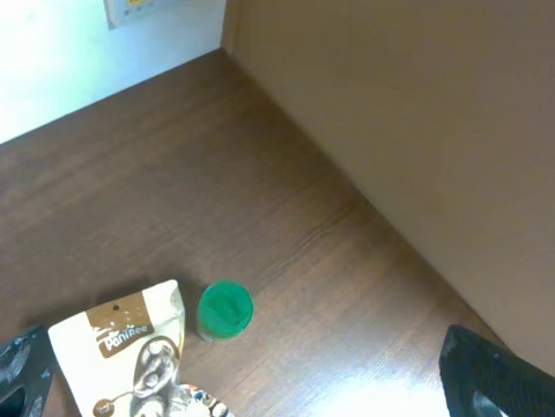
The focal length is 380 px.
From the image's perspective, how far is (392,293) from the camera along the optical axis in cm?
60.8

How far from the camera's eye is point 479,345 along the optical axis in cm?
8.4

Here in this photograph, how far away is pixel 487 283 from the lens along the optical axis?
58.3 cm

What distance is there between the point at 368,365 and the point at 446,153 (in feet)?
1.035

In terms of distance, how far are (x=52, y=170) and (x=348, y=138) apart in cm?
47.5

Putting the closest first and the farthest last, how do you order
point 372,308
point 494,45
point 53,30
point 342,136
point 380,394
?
point 494,45
point 53,30
point 380,394
point 372,308
point 342,136

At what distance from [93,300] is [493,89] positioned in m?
0.557

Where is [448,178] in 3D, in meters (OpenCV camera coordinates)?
(0.237, -0.041, 0.542)

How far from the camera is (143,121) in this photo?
630 millimetres

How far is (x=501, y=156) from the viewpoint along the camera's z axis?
0.475 metres

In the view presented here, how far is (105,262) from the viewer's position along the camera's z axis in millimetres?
511

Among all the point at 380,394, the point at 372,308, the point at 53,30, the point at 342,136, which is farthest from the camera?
the point at 342,136

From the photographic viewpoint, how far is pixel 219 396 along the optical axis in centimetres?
47.7

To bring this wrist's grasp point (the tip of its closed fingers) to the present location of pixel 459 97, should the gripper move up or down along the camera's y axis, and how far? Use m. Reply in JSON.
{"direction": "up", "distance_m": 0.170}

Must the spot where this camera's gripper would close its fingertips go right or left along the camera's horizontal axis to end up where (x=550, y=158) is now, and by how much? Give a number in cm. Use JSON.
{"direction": "right", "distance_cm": 31.0}

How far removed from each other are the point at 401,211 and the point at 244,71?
1.315 ft

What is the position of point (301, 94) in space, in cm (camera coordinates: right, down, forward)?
(4.1, -20.1, 66.6)

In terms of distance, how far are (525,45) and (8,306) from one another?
667mm

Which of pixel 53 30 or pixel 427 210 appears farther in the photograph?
pixel 427 210

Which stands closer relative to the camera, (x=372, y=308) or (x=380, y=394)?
(x=380, y=394)

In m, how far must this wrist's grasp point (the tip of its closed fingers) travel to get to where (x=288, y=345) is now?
0.462

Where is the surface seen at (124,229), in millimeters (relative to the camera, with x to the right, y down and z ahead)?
(-226, 32, 539)

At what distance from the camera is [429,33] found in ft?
1.509

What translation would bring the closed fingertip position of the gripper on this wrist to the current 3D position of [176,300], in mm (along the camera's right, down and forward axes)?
(-125, 85, 387)

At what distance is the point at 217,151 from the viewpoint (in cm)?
64.2

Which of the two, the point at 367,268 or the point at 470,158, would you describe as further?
the point at 367,268

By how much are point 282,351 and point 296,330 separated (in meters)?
0.036
